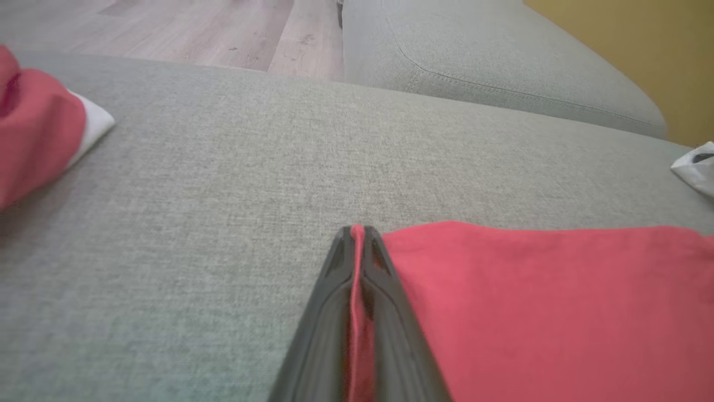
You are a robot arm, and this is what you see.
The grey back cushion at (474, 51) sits 39.5cm from the camera.
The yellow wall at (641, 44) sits 56.2cm from the camera.
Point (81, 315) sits 7.3cm from the camera.
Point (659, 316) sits 10.0cm from the camera.
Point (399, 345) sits 6.1cm from the camera.
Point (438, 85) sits 37.3cm from the camera.
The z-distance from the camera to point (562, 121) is 24.4cm.
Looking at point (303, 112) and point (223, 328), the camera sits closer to point (223, 328).
